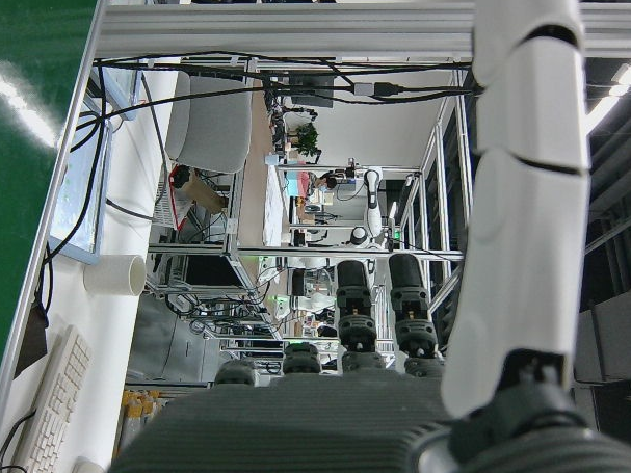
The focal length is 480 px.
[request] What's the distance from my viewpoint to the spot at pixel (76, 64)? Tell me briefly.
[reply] Relative to the camera, the spot at pixel (76, 64) sits at a depth of 403 millimetres.
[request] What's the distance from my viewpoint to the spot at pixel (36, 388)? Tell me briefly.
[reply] Relative to the camera, the spot at pixel (36, 388) sits at a depth of 791 millimetres.
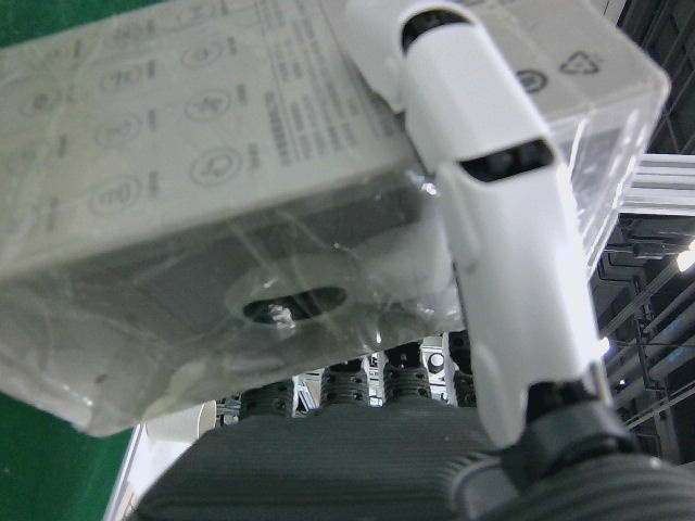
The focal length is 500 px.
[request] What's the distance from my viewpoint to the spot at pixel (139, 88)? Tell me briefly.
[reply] Relative to the camera, the spot at pixel (139, 88) sits at a depth of 164 millimetres.
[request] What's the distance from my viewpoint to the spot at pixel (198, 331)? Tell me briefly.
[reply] Relative to the camera, the spot at pixel (198, 331) sits at a depth of 167 millimetres.
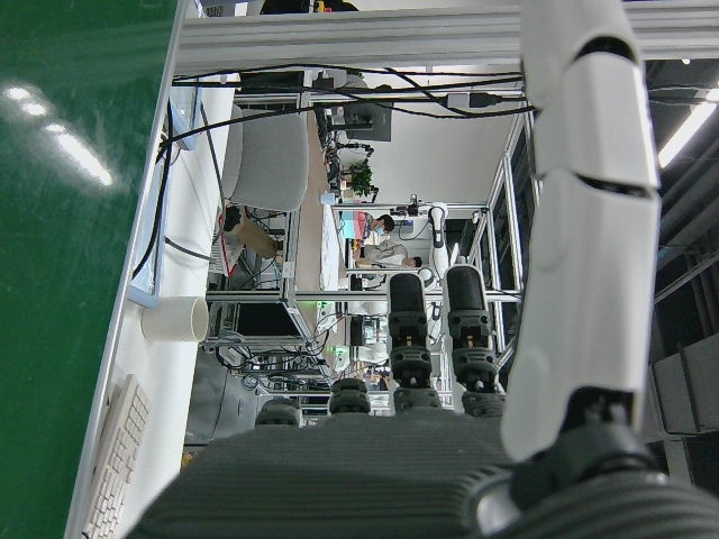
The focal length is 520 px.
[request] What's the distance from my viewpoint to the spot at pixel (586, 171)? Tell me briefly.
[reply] Relative to the camera, the spot at pixel (586, 171) sits at a depth of 143 millimetres.
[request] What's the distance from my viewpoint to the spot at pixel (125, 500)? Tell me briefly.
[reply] Relative to the camera, the spot at pixel (125, 500) sits at a depth of 861 millimetres.
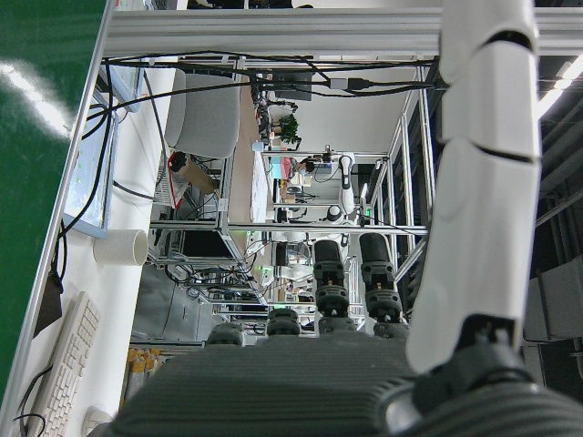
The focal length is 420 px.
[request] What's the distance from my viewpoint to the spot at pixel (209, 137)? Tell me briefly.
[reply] Relative to the camera, the spot at pixel (209, 137) sits at a depth of 1891 millimetres.
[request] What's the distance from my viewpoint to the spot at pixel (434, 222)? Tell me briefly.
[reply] Relative to the camera, the spot at pixel (434, 222) sits at a depth of 99 millimetres.
